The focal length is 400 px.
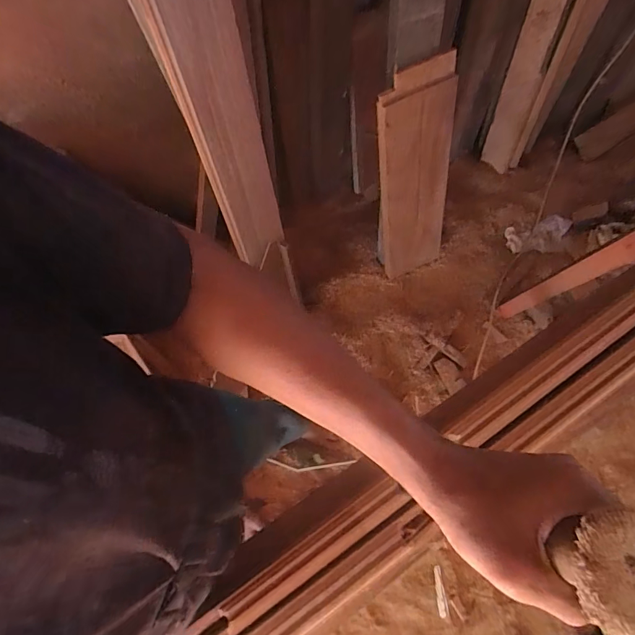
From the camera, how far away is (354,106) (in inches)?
43.11

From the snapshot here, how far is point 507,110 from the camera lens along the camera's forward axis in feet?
3.857

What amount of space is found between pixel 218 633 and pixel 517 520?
0.379 meters

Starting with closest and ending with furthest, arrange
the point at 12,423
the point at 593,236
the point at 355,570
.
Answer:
the point at 12,423, the point at 355,570, the point at 593,236

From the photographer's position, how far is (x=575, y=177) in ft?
4.152

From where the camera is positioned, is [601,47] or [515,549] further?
[601,47]

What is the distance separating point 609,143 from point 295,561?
54.88 inches

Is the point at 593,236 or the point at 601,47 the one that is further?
the point at 593,236

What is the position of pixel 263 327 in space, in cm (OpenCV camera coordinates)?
(-3.9, 0.7, 29.2)

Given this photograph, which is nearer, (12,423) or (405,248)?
(12,423)

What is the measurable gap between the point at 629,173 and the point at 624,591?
1.394 meters

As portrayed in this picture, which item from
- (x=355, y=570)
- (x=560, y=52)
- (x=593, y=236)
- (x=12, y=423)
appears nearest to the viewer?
(x=12, y=423)

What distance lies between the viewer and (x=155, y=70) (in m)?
0.842

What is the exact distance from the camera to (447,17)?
0.728 metres

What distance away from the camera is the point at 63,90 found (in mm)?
844

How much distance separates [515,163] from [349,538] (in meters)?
1.265

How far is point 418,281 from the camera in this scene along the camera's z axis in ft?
4.239

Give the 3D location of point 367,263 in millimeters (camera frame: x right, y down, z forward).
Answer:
(163, -175, 1306)

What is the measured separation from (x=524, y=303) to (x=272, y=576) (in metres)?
0.999

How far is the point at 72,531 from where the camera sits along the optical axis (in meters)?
0.188

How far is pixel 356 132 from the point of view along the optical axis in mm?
1156

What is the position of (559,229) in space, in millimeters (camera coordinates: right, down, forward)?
(767, -280, 1283)

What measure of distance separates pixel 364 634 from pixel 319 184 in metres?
1.311
